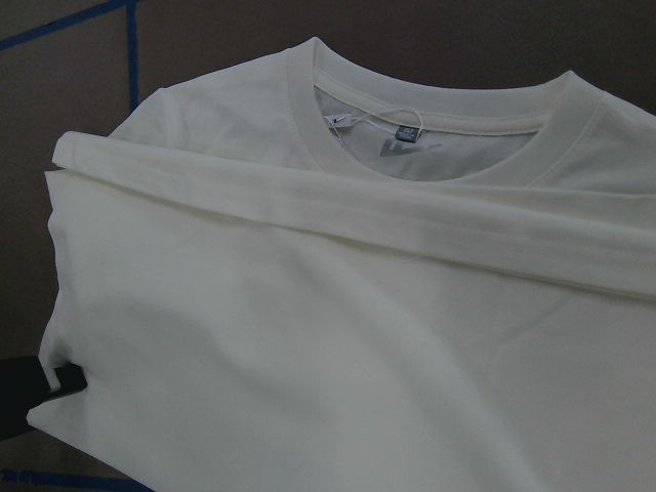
1. Can you tell how far the surface at column 19, row 68 is from the camera?
A) 17 inches
B) 9 inches
A)
2. Guess how far the surface at column 114, row 448 is from the lens.
A) 4 inches
B) 2 inches
C) 14 inches
D) 8 inches
C)
3. Could you estimate how far the surface at column 247, row 39 is from the camera?
A) 25 inches
B) 8 inches
C) 14 inches
C)
4. The surface at column 278, row 400 is how far from the camera?
A) 4 inches
B) 7 inches
C) 2 inches
D) 13 inches
D)
5. distance from the surface at column 515, row 201 to the surface at column 278, row 400?
A) 14 inches
B) 8 inches
B)
6. Tell me how far into the scene the surface at column 433, row 106 sits, measured from the camera.
A) 20 inches
B) 34 inches
C) 12 inches
C)
7. I'd like the distance from the camera to the surface at column 515, row 201.
A) 22 inches
B) 8 inches
C) 16 inches
D) 11 inches
D)
8. Guess how far the surface at column 365, row 251 is from the lens.
A) 52 inches
B) 6 inches
C) 25 inches
D) 12 inches
D)
